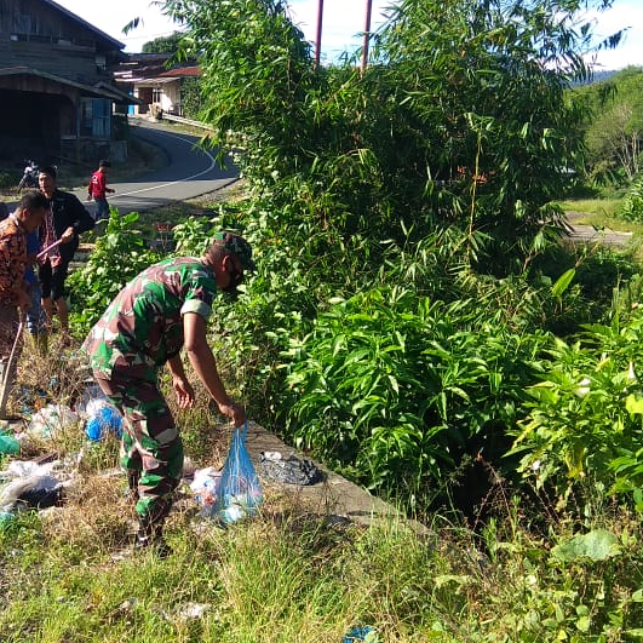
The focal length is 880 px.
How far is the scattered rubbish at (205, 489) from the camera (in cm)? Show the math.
Edge pixels: (212, 467), (204, 516)
Real span ~ 27.6 cm
Span in the image = sqrt((212 - 204)**2 + (516 - 467)**2) = 50 px
Distance = focal length * real span / span in the image = 880 * 27.6 / 50 = 485.8 cm
